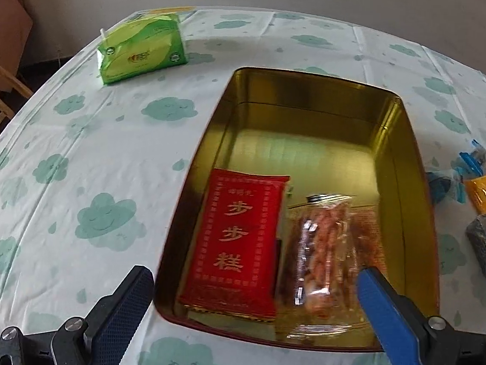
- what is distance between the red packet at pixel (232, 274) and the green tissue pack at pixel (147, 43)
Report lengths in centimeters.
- roughly 33 cm
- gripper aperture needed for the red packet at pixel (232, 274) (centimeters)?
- roughly 5 cm
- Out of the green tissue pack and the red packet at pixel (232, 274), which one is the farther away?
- the green tissue pack
